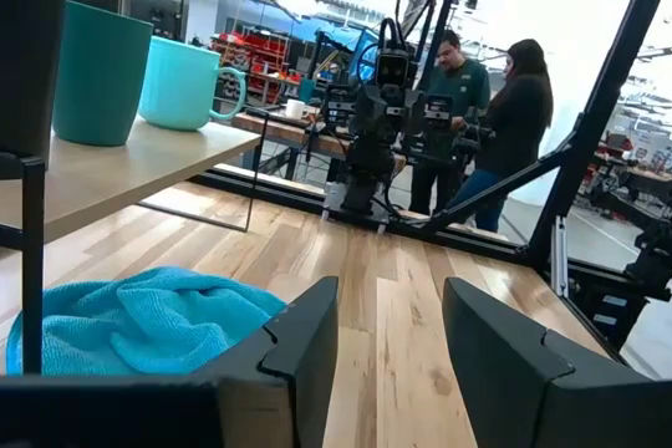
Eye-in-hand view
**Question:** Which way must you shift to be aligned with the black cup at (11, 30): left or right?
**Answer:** Looks like left.

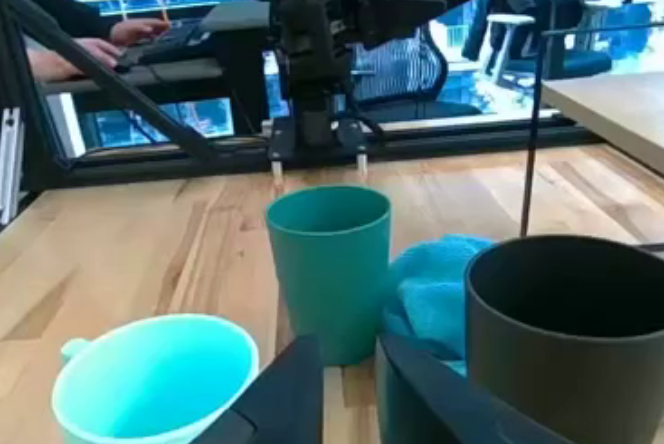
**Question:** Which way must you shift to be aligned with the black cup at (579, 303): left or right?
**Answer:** Looks like right.

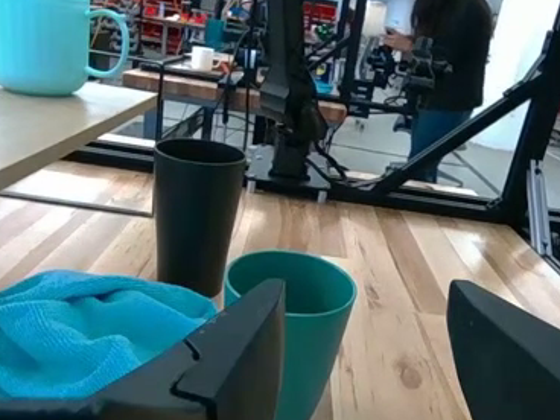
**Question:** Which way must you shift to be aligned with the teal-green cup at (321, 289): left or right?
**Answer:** Looks like left.

